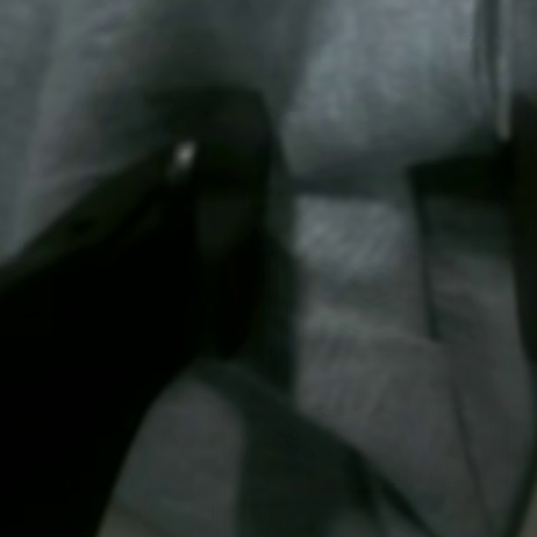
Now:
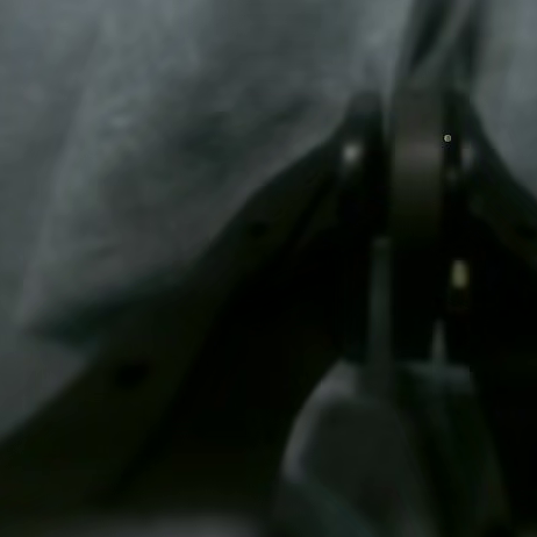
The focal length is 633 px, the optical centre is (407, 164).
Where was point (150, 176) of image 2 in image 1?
[139, 94]
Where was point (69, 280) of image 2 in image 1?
[63, 211]
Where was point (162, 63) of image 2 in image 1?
out of view
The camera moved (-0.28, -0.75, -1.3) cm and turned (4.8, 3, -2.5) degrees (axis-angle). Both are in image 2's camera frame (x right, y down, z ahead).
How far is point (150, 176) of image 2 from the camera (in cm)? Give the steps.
Same point in image 1: (139, 94)
Lens distortion: small
Without the rotation = (139, 94) rotated by (-4.8, -3, 2.5) degrees = (103, 134)
Shift in x = 103 − 150 = -47 px
Pixels from centre = 103 − 407 = -304 px
Depth = (focal length × move right − pixels from centre × move ahead) ÷ shift = (633 × (-0.28) − (-304) × (-1.3)) ÷ (-47) = (-177.24 − 395.2) ÷ (-47) = -572.44 ÷ (-47) = 12.2 cm
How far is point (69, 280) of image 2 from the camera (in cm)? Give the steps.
Same point in image 1: (63, 211)
Lens distortion: small
Without the rotation = (63, 211) rotated by (-4.8, -3, 2.5) degrees = (12, 251)
Shift in x = 12 − 69 = -57 px
Pixels from centre = 12 − 407 = -395 px
Depth = (focal length × move right − pixels from centre × move ahead) ÷ shift = (633 × (-0.28) − (-395) × (-1.3)) ÷ (-57) = (-177.24 − 513.5) ÷ (-57) = -690.74 ÷ (-57) = 12.1 cm
